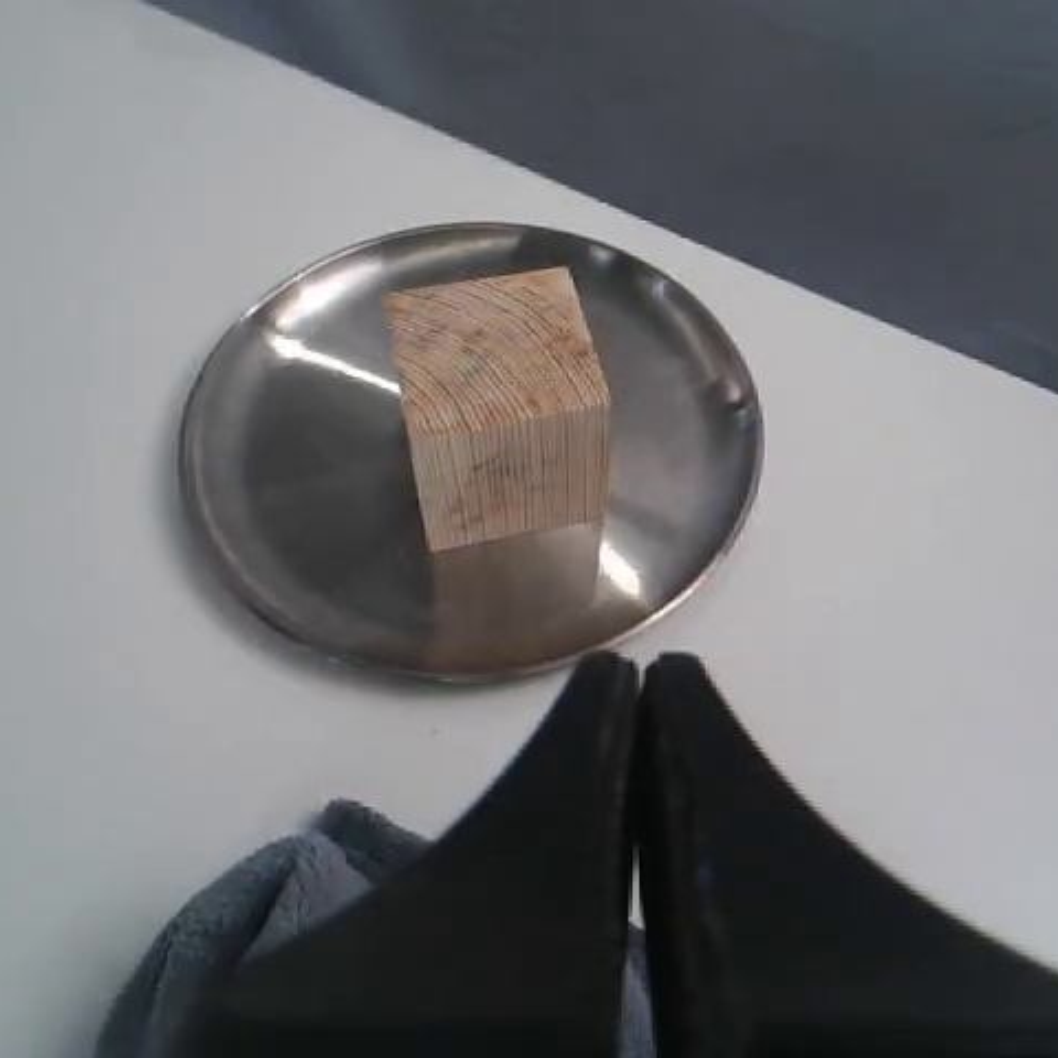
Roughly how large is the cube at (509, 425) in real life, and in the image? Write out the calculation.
Real size ≈ 11.1 cm
Opposite edges: (483, 279), (529, 532)
Size in the image = sqrt((529 - 483)^2 + (532 - 279)^2) = 257 px
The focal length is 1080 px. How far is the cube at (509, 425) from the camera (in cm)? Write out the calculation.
Depth = focal length * real size / size in the image = 1080 * 11.1 / 257 = 46.6 cm
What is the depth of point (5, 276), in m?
0.554
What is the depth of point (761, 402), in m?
0.539
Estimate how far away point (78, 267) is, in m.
0.561
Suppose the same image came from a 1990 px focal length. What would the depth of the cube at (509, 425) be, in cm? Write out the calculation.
Depth = focal length * real size / size in the image = 1990 * 11.1 / 257 = 85.9 cm
